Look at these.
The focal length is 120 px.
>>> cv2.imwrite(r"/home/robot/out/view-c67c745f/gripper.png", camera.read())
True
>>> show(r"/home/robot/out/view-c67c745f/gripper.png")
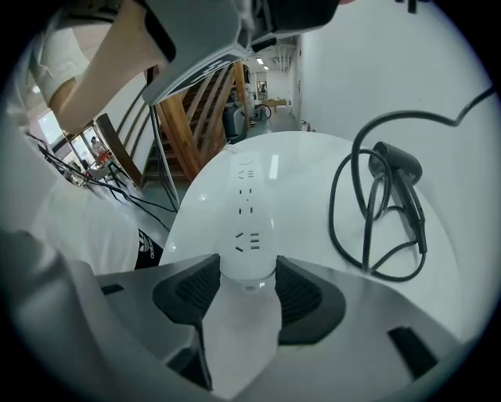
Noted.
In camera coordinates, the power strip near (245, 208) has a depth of 11.3 cm.
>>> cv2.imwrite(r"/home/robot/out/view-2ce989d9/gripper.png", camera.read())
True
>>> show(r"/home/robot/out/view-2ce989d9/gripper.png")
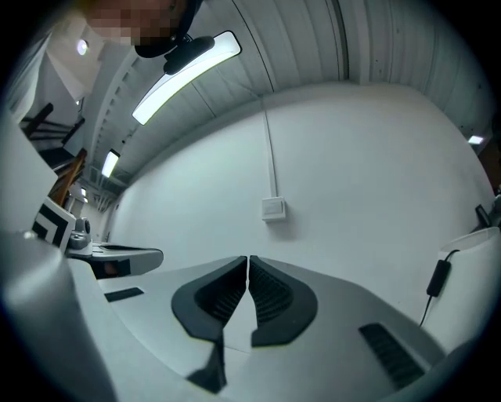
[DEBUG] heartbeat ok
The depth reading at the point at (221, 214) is 56.6 cm.
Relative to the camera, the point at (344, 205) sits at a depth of 36.5 cm.
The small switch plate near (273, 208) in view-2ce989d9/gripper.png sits 42.7 cm from the camera.
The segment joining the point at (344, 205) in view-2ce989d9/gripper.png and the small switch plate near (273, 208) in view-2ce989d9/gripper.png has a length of 26.6 cm.
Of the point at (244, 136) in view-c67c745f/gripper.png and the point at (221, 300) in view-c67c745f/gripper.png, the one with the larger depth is the point at (244, 136) in view-c67c745f/gripper.png.
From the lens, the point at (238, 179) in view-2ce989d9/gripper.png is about 60.8 cm away.
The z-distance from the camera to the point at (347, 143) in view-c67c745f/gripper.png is 29.2 cm.
